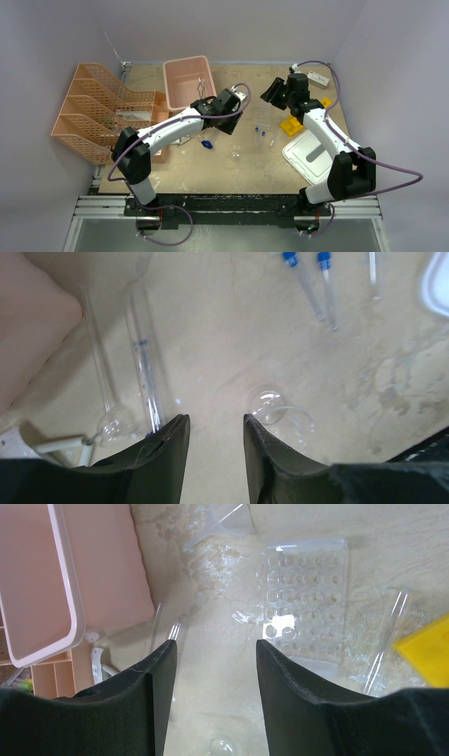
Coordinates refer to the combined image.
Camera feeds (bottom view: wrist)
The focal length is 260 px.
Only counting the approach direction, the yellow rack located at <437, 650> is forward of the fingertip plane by 3.2 centimeters.
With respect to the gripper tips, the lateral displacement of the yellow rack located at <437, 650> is 18.8 centimeters to the right.
